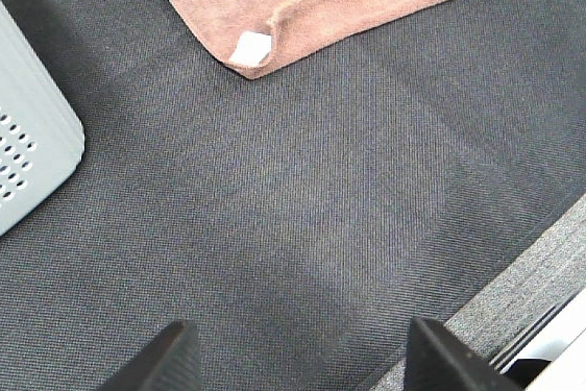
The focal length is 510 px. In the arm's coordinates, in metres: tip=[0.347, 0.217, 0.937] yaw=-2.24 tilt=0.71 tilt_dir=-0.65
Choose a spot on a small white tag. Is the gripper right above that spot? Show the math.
Small white tag: pixel (251, 48)
Spot straight below the gripper: (299, 389)
Offset right in the picture ≈ -0.038 m
Offset up in the picture ≈ 0.251 m
Picture right, in the arm's axes = (cos(yaw), sin(yaw)) = (cos(-2.24), sin(-2.24)) = (-0.620, -0.784)
Picture up, in the arm's axes = (-sin(yaw), cos(yaw)) = (0.784, -0.620)
Move = offset right × picture right + offset up × picture up = -0.038 × (-0.620, -0.784) + 0.251 × (0.784, -0.620) = (0.220, -0.126) m
Goal = tip + move = (0.347, 0.217) + (0.220, -0.126) = (0.567, 0.091) m
Length of the move = √(0.220² + (-0.126)²) = 0.254 m
Lined up (within 0.02 m)? 0.254 ≥ 0.02, so no
